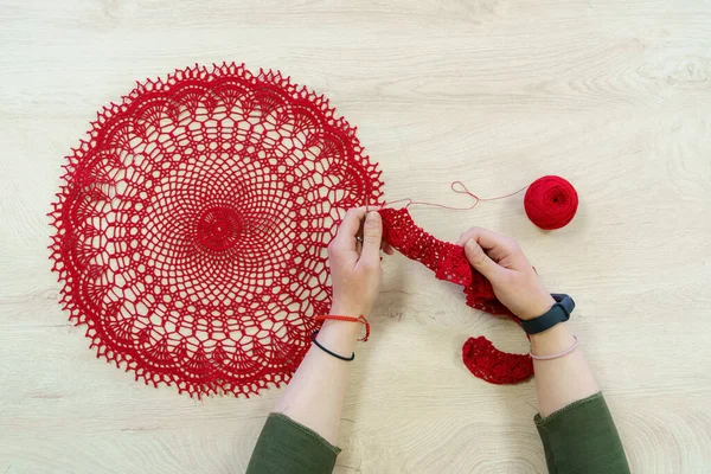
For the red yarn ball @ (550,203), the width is 2.9 inches.
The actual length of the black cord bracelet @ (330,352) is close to 2.3 inches.
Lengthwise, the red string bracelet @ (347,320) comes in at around 2.8 inches.
